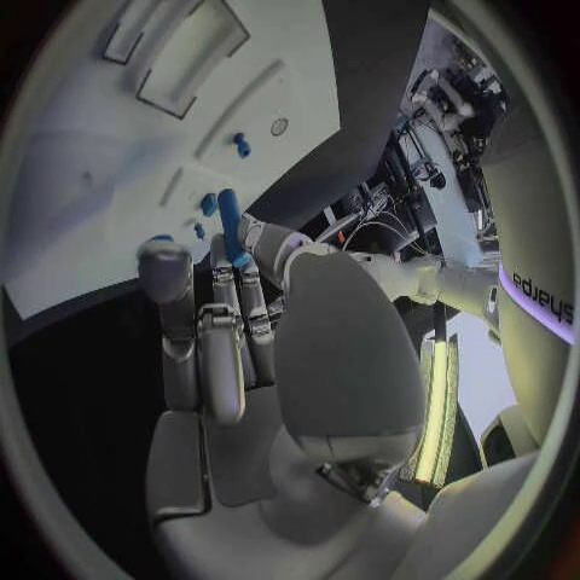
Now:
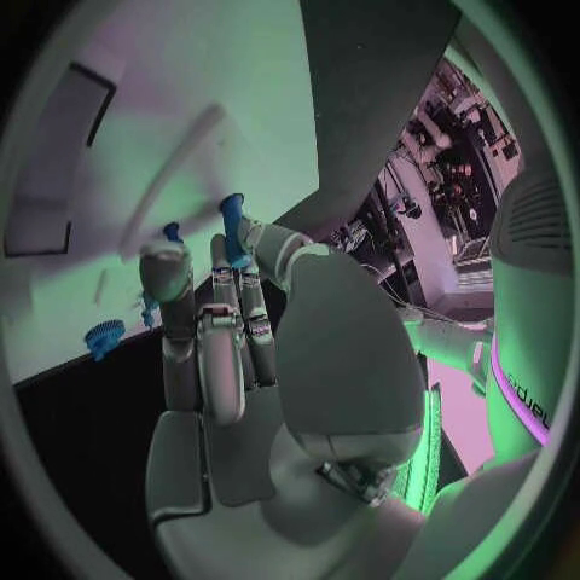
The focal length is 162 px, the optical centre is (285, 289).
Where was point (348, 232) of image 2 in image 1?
[370, 196]
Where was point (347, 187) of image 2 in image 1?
[365, 134]
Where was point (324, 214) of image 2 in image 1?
[346, 160]
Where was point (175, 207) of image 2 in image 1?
[247, 119]
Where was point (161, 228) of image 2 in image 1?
[233, 134]
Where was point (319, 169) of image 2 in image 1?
[340, 112]
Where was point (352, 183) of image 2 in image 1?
[368, 130]
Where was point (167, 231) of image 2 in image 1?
[238, 136]
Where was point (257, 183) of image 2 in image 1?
[297, 115]
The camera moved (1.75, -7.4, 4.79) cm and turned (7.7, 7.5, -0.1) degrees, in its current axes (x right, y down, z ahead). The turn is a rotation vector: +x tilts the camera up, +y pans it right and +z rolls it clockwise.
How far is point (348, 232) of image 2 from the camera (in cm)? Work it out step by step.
In image 1: (370, 196)
Lens distortion: too large to triangulate
Depth by eye ~ 114.5 cm
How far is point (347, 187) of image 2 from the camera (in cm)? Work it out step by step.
In image 1: (365, 134)
Lens distortion: too large to triangulate
Depth by eye ~ 26.3 cm
